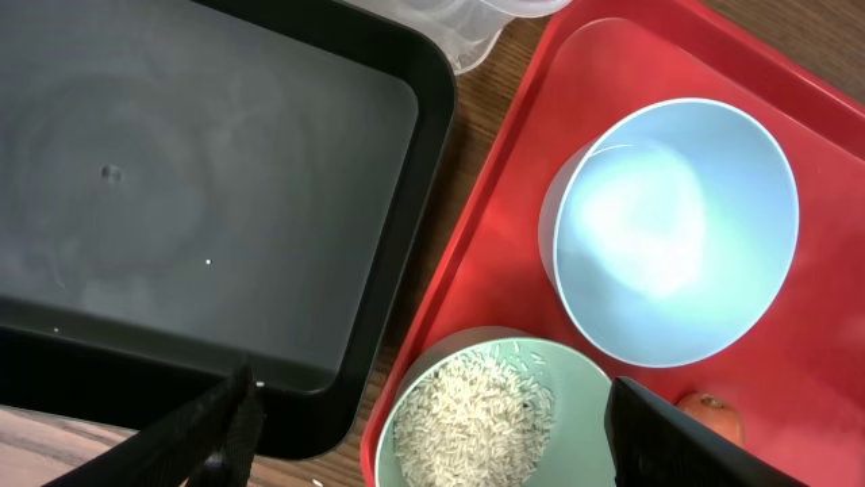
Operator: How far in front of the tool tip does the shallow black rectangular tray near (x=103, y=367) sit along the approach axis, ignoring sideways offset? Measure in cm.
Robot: approximately 8.7 cm
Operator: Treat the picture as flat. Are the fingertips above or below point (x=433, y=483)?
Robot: above
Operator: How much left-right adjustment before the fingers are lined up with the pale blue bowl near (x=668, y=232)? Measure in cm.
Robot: right: 13.0 cm
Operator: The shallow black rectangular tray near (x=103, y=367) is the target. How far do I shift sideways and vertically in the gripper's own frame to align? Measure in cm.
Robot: left: 15.5 cm, down: 7.0 cm
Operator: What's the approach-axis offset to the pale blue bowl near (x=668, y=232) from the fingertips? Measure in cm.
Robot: approximately 15.0 cm
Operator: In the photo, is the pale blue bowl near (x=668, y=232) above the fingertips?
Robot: yes
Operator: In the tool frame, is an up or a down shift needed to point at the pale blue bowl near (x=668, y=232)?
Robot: down
